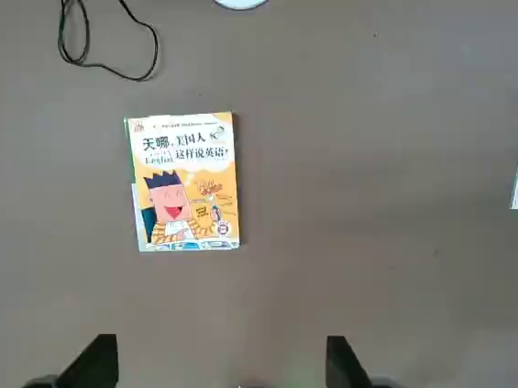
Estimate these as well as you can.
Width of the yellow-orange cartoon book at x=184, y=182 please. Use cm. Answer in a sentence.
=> Edge to edge, the yellow-orange cartoon book at x=184, y=182 spans 18 centimeters.
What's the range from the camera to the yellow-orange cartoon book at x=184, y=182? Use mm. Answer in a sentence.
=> From where the picture was taken, the yellow-orange cartoon book at x=184, y=182 is about 618 millimeters away.
